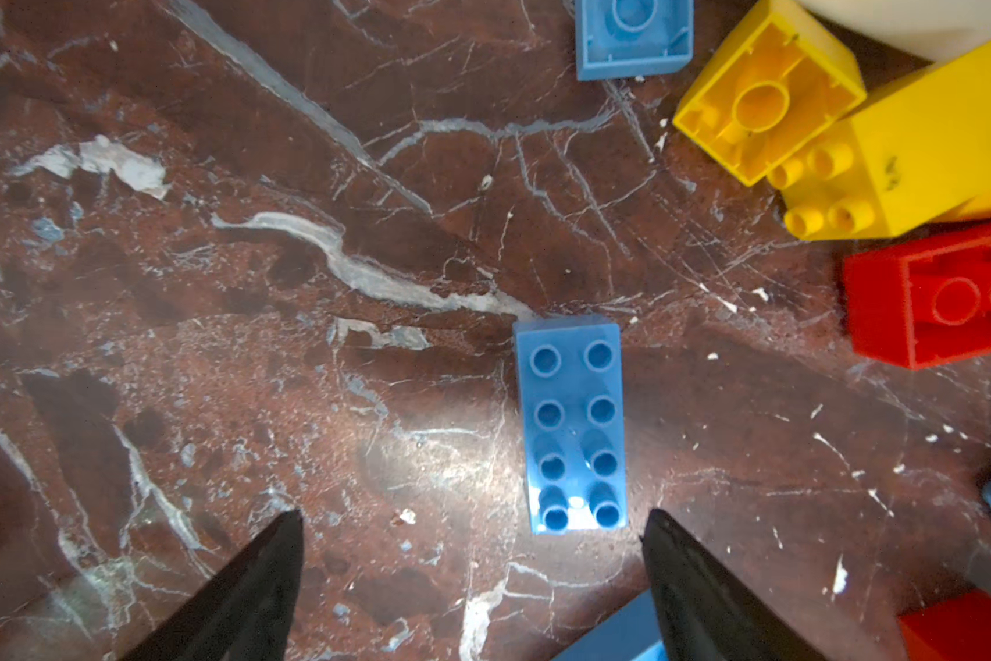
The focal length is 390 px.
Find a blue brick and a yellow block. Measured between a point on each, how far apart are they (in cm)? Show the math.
Blue brick: pixel (633, 2), depth ≈ 11.6 cm
Yellow block: pixel (777, 84), depth ≈ 10.4 cm
Offset in the image plane ≈ 4.4 cm
Depth offset = 11.6 - 10.4 = 1.2 cm
Total distance = √(offset in the image plane² + depth offset²) = √(4.4² + 1.2²) = 4.6 cm
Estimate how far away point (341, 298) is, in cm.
14.0
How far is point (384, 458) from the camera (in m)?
0.147
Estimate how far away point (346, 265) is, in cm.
13.8
